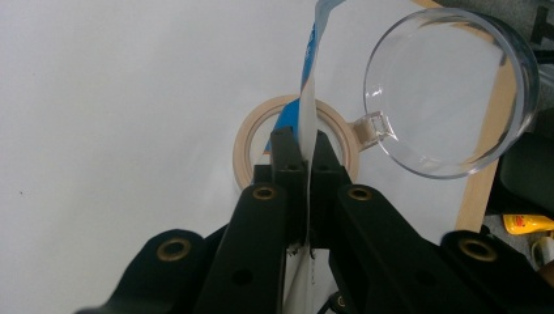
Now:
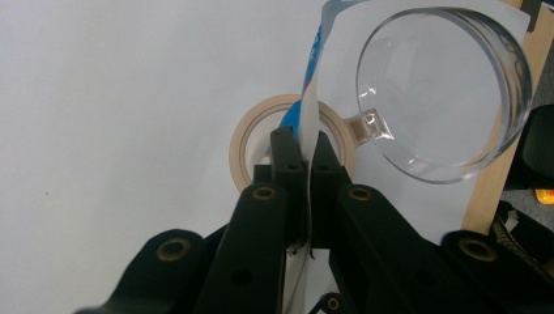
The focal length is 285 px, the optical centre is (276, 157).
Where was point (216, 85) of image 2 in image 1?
[214, 91]
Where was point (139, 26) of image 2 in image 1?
[140, 29]
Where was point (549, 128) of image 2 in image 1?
[522, 153]
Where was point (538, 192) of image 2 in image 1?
[507, 223]
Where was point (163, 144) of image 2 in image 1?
[156, 146]
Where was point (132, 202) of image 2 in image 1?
[118, 205]
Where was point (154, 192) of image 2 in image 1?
[143, 196]
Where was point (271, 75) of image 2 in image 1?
[269, 85]
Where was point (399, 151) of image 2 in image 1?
[403, 150]
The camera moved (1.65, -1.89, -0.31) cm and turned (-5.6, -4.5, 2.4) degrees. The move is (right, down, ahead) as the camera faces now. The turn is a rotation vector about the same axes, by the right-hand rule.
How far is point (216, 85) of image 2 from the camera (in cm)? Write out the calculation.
Match in image 1: (214, 91)
Lens distortion: small
Without the rotation = (214, 91) rotated by (5.6, 4.5, -2.4) degrees = (232, 64)
Disparity in y = 64 − 85 = -21 px
Pixels from centre = 64 − 157 = -93 px
Depth = (focal length × move down − pixels from centre × move ahead) / disparity = (285 × (-1.89) − (-93) × (-0.31)) / (-21) = (-538.65 − 28.83) / (-21) = -567.48 / (-21) = 27.0 cm
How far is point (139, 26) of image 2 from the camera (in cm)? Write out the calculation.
Match in image 1: (140, 29)
Lens distortion: small
Without the rotation = (140, 29) rotated by (5.6, 4.5, -2.4) degrees = (155, 5)
Disparity in y = 5 − 26 = -21 px
Pixels from centre = 5 − 157 = -152 px
Depth = (focal length × move down − pixels from centre × move ahead) / disparity = (285 × (-1.89) − (-152) × (-0.31)) / (-21) = (-538.65 − 47.12) / (-21) = -585.77 / (-21) = 27.9 cm
